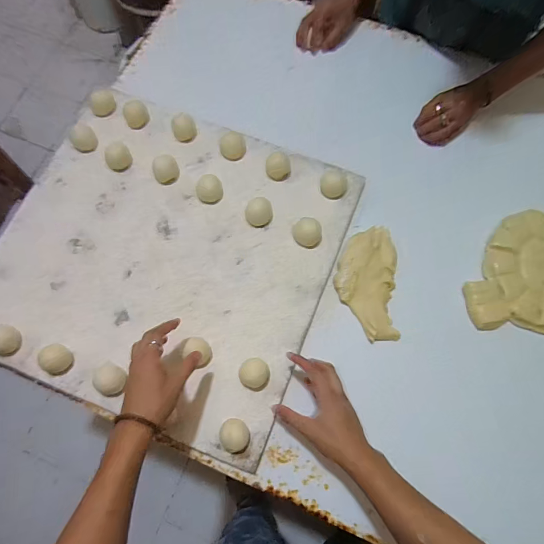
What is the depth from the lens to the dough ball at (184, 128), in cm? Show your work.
Edges: (184, 113), (184, 143)
True span across the view ≈ 5.8 cm
Apparent span = 143 - 113 = 30 px
Focal length ≈ 350 px
Depth = focal length * true span / apparent span = 350 * 5.8 / 30 = 67.7 cm
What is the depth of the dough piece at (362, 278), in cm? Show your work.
Edges: (370, 227), (373, 343)
True span across the view ≈ 20.1 cm
Apparent span = sqrt((373 - 370)^2 + (343 - 227)^2) = 116 px
Depth = focal length * true span / apparent span = 350 * 20.1 / 116 = 60.6 cm
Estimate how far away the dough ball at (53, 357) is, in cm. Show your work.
Edges: (37, 359), (74, 359)
True span across the view ≈ 5.9 cm
Apparent span = 74 - 37 = 37 px
Depth = focal length * true span / apparent span = 350 * 5.9 / 37 = 55.8 cm
